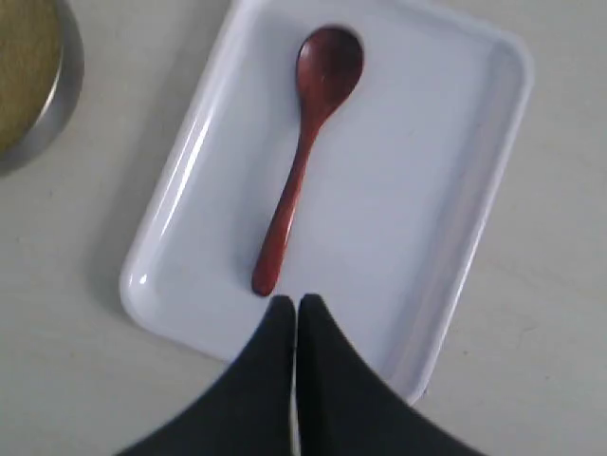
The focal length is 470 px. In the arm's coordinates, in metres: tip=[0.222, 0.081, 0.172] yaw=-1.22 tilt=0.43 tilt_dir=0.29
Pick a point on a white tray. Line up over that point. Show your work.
White tray: pixel (408, 161)
Spot straight below the gripper: (286, 278)
Gap right in the picture ≈ 0.079 m
Gap up in the picture ≈ 0.078 m
Picture right, in the arm's axes = (cos(yaw), sin(yaw)) = (cos(-1.22), sin(-1.22)) = (0.344, -0.939)
Picture up, in the arm's axes = (-sin(yaw), cos(yaw)) = (0.939, 0.344)
Move = gap right × picture right + gap up × picture up = 0.079 × (0.344, -0.939) + 0.078 × (0.939, 0.344) = (0.100, -0.047) m
New position = tip + move = (0.222, 0.081) + (0.100, -0.047) = (0.322, 0.034) m
Distance to move = √(0.100² + (-0.047)²) = 0.110 m
Lined up before the move (within 0.02 m)? 0.110 ≥ 0.02, so no
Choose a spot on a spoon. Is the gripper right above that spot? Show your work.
Spoon: pixel (332, 56)
Spot straight below the gripper: (286, 278)
Gap right in the picture ≈ 0.026 m
Gap up in the picture ≈ 0.143 m
Picture right, in the arm's axes = (cos(yaw), sin(yaw)) = (cos(-1.22), sin(-1.22)) = (0.344, -0.939)
Picture up, in the arm's axes = (-sin(yaw), cos(yaw)) = (0.939, 0.344)
Move = gap right × picture right + gap up × picture up = 0.026 × (0.344, -0.939) + 0.143 × (0.939, 0.344) = (0.143, 0.025) m
New position = tip + move = (0.222, 0.081) + (0.143, 0.025) = (0.365, 0.106) m
Distance to move = √(0.143² + 0.025²) = 0.145 m
Lined up (within 0.02 m)? 0.145 ≥ 0.02, so no
